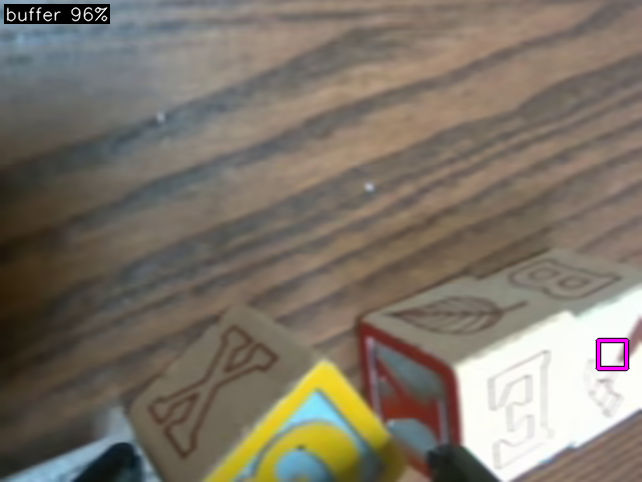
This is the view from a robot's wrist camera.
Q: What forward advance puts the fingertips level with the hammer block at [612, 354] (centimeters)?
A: 3.1 cm.
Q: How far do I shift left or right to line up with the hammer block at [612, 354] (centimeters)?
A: Right: 6.9 cm.
